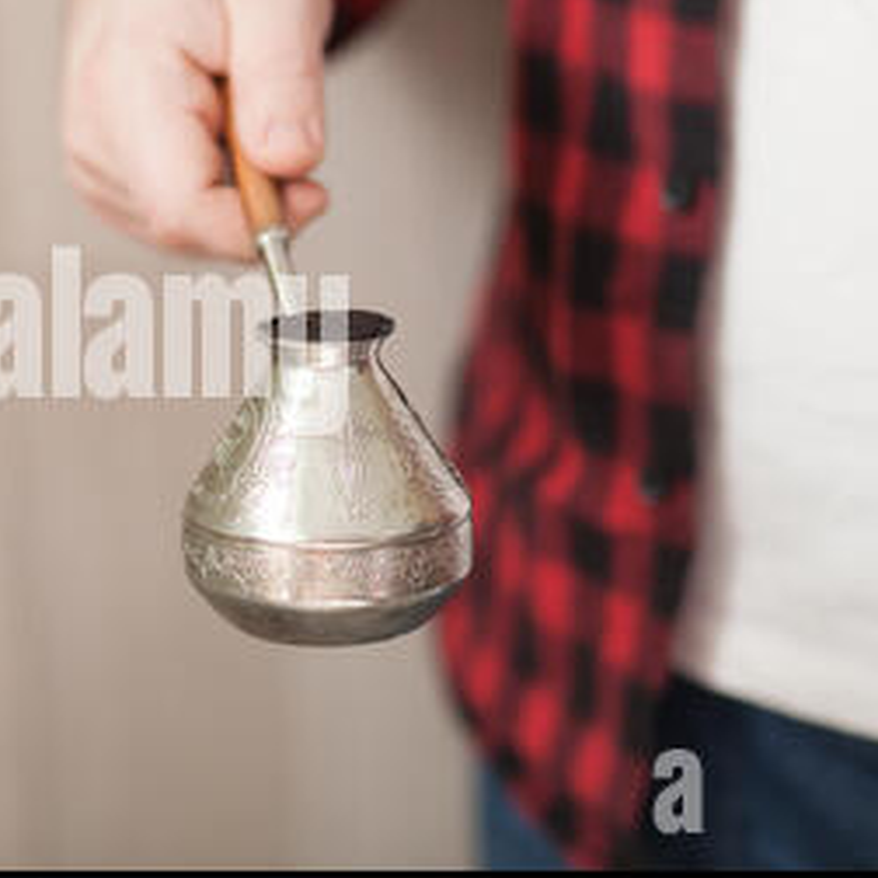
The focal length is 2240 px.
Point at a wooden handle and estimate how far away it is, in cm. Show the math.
Position in the image: (252, 179)
Edge pixels: (221, 85), (270, 228)
Size in the image = √((270 - 221)² + (228 - 85)²) = 151 px
True size ≈ 4.9 cm
Distance from the camera = focal length · true size / size in the image = 2240 · 4.9 / 151 = 72.7 cm
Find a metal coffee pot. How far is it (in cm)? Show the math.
Position in the image: (322, 482)
Edge pixels: (231, 134), (350, 642)
Size in the image = √((350 - 231)² + (642 - 134)²) = 522 px
True size ≈ 15.9 cm
Distance from the camera = focal length · true size / size in the image = 2240 · 15.9 / 522 = 68.2 cm
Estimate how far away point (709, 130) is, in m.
0.805
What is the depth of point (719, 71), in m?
0.804
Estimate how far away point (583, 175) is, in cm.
87.0
